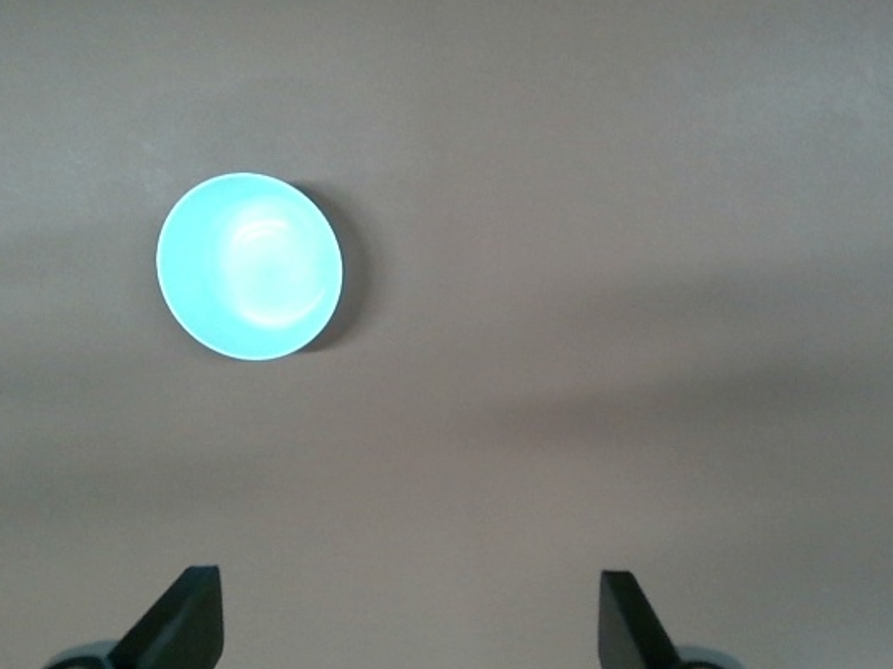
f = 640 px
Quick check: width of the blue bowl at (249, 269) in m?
0.118 meters
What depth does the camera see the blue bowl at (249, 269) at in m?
0.451 meters
